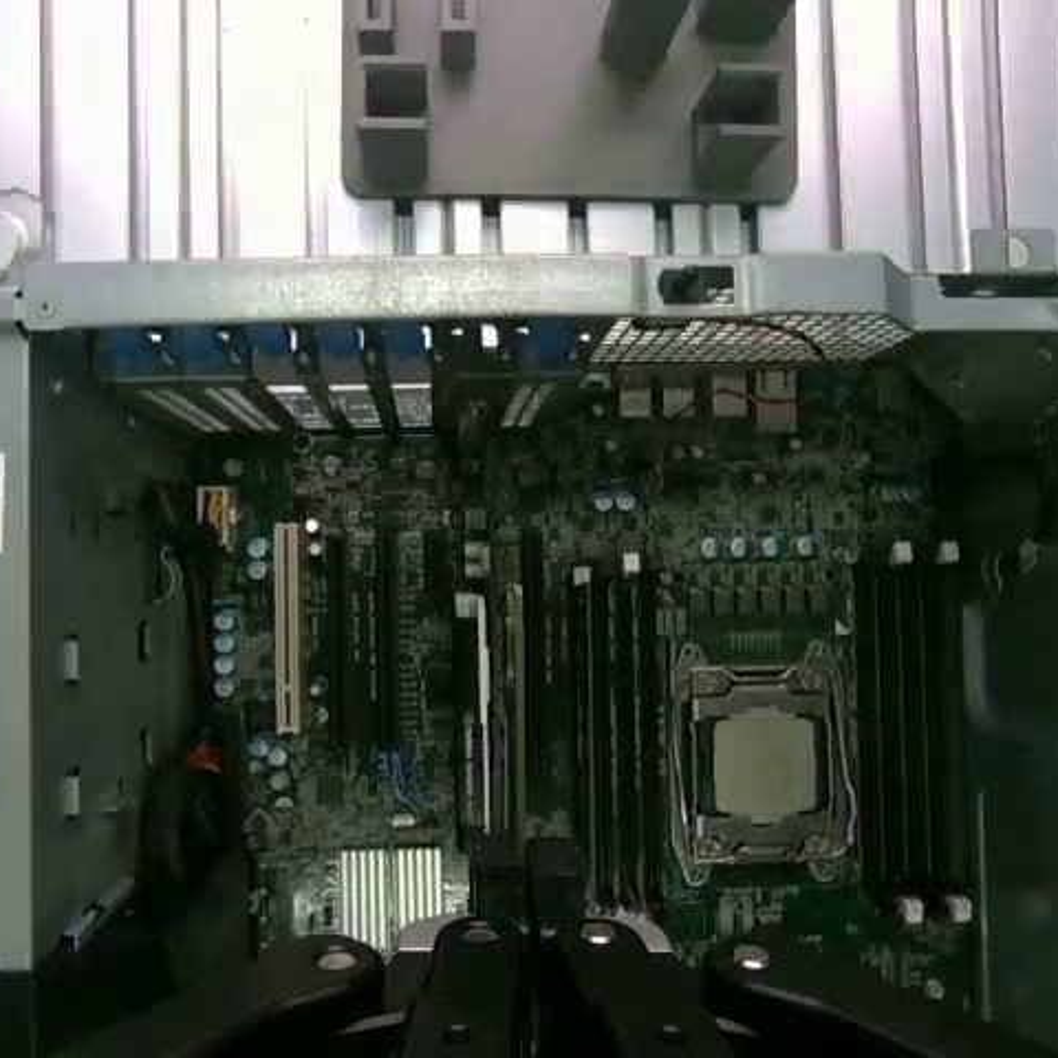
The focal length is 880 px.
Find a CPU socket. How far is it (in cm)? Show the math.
Location: (765, 763)
Edges: (758, 669), (769, 861)
Span in the image = sqrt((769 - 758)^2 + (861 - 669)^2) = 192 px
Actual span ≈ 8.1 cm
Distance from the camera = focal length * actual span / span in the image = 880 * 8.1 / 192 = 37.1 cm
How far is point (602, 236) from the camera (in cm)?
39.8
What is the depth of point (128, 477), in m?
0.296
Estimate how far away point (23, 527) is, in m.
0.223
